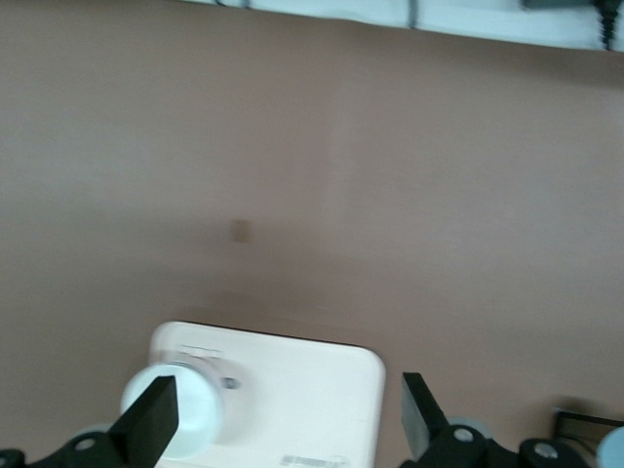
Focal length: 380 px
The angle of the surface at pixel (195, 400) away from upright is 77°.
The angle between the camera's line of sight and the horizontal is 84°.
